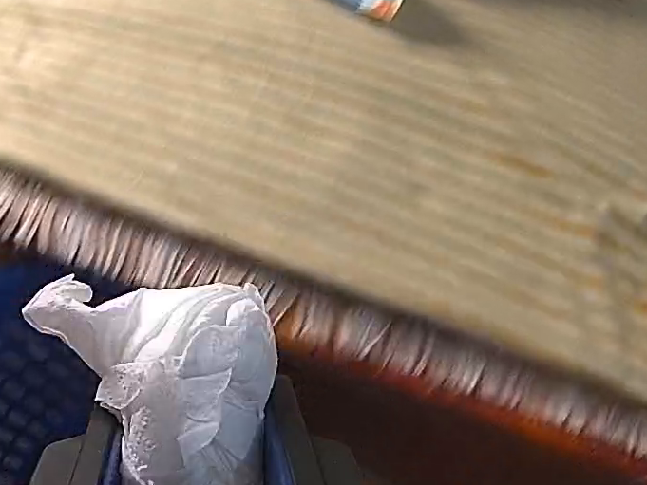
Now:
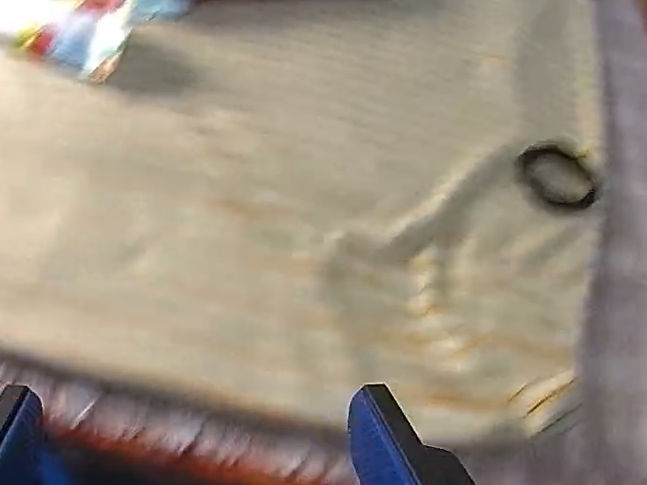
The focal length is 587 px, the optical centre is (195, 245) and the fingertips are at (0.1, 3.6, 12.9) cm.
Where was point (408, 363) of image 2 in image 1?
out of view
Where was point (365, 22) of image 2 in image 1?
[601, 18]
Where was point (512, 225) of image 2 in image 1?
out of view
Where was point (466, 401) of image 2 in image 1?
out of view
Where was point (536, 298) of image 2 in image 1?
out of view
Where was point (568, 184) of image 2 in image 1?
out of view
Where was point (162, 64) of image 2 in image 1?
[433, 17]
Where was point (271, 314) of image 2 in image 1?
[551, 268]
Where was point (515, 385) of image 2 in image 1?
out of view
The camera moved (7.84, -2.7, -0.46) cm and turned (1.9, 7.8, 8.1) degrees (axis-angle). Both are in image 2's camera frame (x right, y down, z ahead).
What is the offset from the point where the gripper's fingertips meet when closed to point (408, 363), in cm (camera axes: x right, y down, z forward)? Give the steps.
In image 1: out of view, so can't triangulate
Depth by eye ≈ 19.5 cm
Right of the camera ≈ 7.5 cm
Down from the camera ≈ 4.2 cm
Offset = (right, down, depth) - fingertips = (7.5, 4.2, 19.5) - (0.1, 3.6, 12.9) = (7.4, 0.6, 6.6) cm
Between the fingers? no
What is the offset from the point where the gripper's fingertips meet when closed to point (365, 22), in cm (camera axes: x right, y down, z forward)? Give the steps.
In image 1: (601, 18)
Lens distortion: too large to triangulate
Depth by eye ≈ 27.6 cm
Right of the camera ≈ 8.7 cm
Down from the camera ≈ -11.4 cm
Offset = (right, down, depth) - fingertips = (8.7, -11.4, 27.6) - (0.1, 3.6, 12.9) = (8.6, -15.0, 14.7) cm
Between the fingers? no
